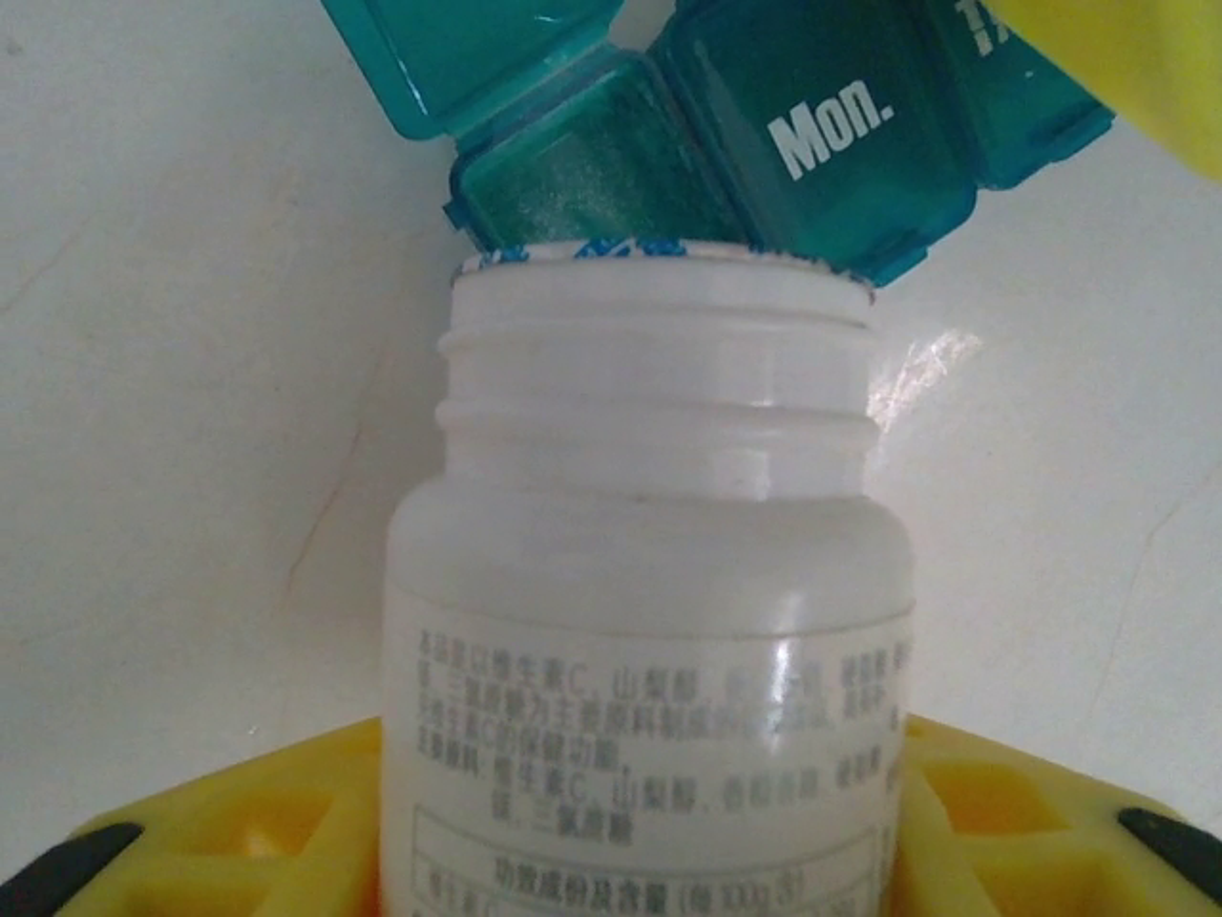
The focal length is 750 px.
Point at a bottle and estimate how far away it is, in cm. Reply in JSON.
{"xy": [646, 631], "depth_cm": 5.2}
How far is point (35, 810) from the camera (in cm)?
10.5
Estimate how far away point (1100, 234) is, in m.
0.12
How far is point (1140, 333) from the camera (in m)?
0.13
